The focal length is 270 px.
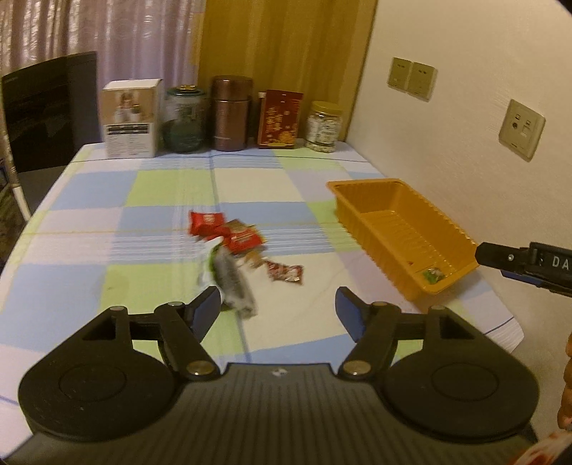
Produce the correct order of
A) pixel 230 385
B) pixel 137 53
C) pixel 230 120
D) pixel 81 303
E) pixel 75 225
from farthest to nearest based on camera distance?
1. pixel 137 53
2. pixel 230 120
3. pixel 75 225
4. pixel 81 303
5. pixel 230 385

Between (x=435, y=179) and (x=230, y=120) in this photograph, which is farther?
(x=230, y=120)

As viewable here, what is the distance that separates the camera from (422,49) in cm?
48.7

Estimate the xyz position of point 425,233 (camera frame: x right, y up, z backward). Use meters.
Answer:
(0.298, -0.013, -0.484)

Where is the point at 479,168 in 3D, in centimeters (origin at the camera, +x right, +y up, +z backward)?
(40.3, 11.7, -41.6)

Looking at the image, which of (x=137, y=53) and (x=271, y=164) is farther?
(x=137, y=53)

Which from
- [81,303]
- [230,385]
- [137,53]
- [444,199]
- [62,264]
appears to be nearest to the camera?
[230,385]

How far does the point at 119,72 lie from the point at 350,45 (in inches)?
49.27

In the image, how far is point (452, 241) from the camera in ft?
1.414

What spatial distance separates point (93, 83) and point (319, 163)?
34.50 inches

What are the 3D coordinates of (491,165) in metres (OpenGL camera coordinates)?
(0.413, 0.119, -0.387)

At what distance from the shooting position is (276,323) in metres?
0.306

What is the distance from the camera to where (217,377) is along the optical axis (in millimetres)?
59

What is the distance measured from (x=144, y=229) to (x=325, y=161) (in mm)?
507

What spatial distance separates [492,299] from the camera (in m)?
0.369

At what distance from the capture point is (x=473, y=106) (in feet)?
1.312

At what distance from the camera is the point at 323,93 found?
2.467ft

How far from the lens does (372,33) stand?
2.122ft

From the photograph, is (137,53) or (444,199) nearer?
(444,199)

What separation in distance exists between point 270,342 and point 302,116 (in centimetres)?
69.4

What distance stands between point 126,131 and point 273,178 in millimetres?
374

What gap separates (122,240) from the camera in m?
0.368

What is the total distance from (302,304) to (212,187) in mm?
315
